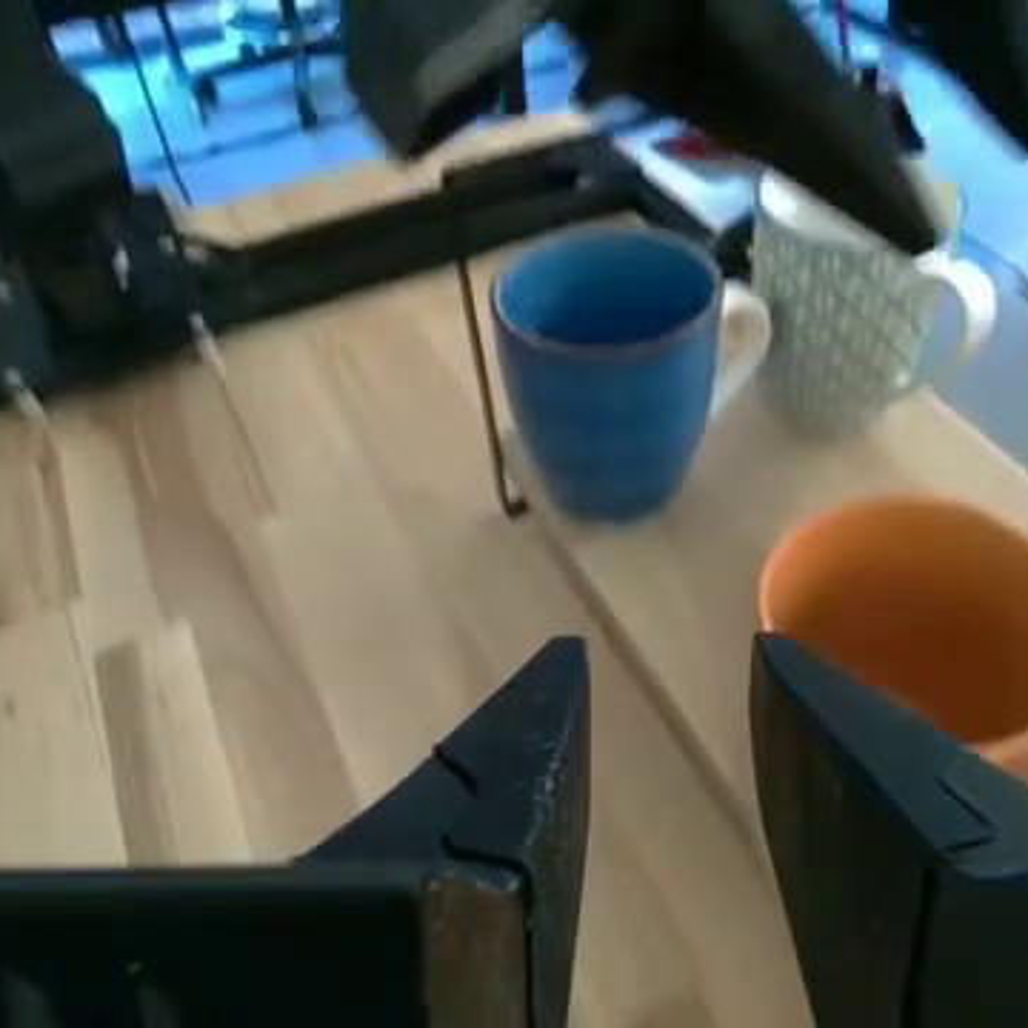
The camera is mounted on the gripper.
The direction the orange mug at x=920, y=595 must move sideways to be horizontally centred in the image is left.
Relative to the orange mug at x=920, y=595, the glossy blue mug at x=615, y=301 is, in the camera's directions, 9.3 cm to the left, 11.3 cm up and 9.2 cm forward.
